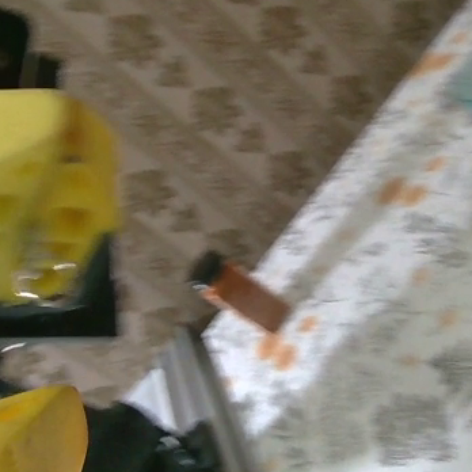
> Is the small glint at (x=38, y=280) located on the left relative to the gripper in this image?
yes
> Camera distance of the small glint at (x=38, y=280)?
The depth is 15.5 centimetres.
